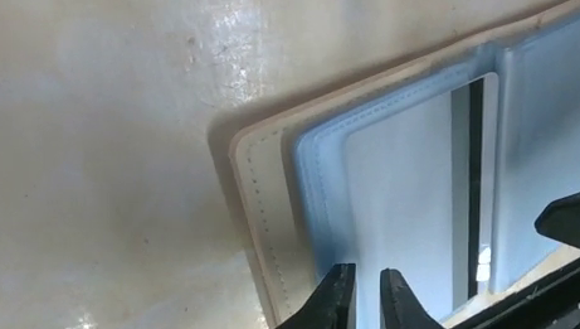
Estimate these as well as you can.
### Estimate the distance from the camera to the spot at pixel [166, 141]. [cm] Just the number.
12

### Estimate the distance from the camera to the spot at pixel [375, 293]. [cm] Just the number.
17

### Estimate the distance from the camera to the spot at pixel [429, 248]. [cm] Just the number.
17

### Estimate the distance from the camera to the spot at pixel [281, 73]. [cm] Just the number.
13

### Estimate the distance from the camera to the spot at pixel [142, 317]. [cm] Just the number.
14

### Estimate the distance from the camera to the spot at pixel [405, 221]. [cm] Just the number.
16

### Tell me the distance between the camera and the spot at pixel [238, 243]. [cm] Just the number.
14

